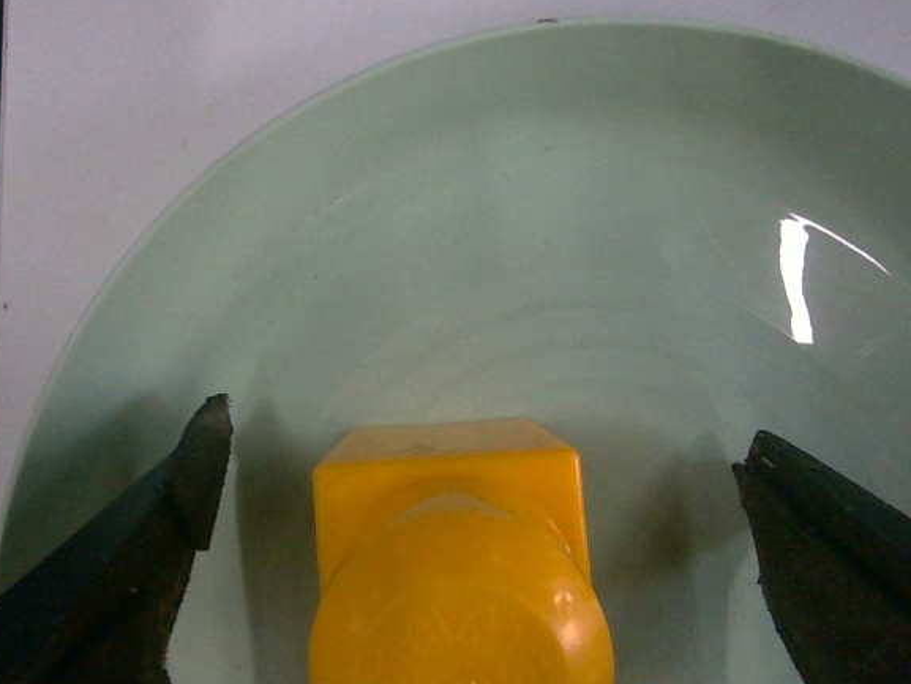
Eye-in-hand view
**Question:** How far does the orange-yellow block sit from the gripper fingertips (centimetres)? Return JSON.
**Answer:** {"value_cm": 3.4}

